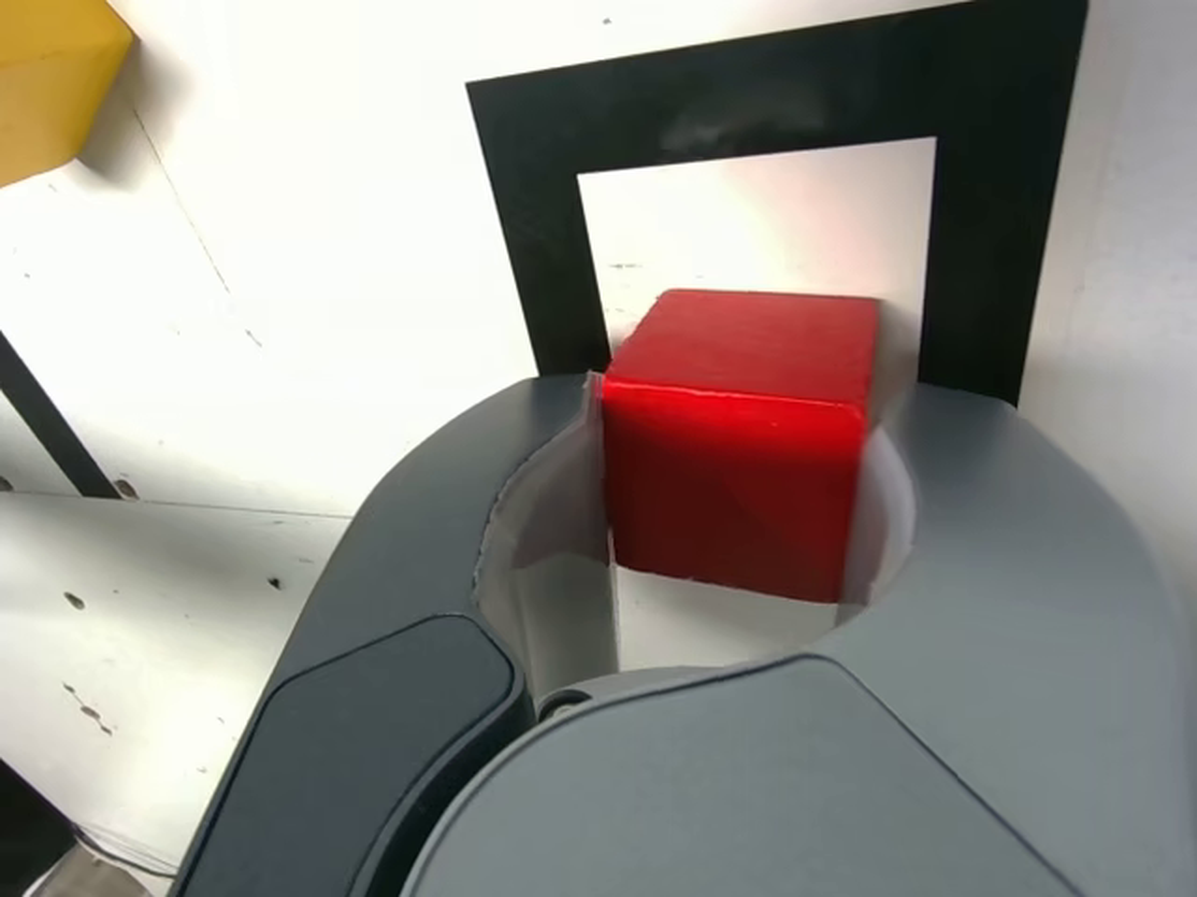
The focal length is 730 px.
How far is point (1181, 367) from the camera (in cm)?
12.5
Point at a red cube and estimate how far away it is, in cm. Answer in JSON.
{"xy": [734, 391], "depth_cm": 11.0}
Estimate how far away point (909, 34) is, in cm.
10.8
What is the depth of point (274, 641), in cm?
27.9
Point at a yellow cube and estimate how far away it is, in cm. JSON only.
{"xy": [64, 47], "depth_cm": 13.4}
